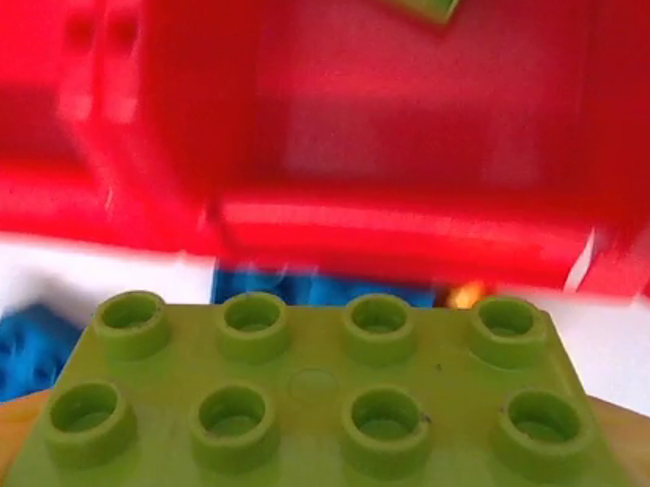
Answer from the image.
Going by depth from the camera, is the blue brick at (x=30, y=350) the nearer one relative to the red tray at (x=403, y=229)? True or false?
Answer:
false
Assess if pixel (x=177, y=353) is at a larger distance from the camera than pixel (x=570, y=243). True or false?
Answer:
false
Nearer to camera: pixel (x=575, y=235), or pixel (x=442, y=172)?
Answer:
pixel (x=575, y=235)
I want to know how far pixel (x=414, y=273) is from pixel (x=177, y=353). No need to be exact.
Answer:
95 millimetres
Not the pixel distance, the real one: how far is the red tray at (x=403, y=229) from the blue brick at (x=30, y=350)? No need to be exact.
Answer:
132 millimetres
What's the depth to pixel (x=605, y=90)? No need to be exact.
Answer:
162 millimetres
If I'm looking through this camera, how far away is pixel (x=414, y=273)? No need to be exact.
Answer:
164 millimetres
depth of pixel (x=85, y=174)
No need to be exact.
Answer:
167 millimetres
